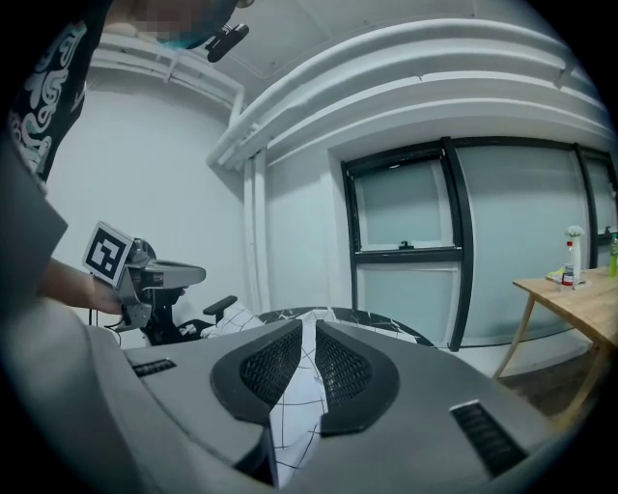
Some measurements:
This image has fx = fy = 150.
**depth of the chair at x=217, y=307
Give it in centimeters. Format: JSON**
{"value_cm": 68.2}

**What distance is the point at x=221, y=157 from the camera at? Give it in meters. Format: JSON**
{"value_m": 1.349}

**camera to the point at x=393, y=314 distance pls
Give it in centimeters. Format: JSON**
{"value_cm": 111.0}

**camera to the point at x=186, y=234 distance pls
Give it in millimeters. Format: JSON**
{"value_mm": 1105}

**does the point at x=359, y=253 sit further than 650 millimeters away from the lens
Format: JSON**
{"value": true}

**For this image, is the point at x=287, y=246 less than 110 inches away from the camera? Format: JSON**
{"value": true}

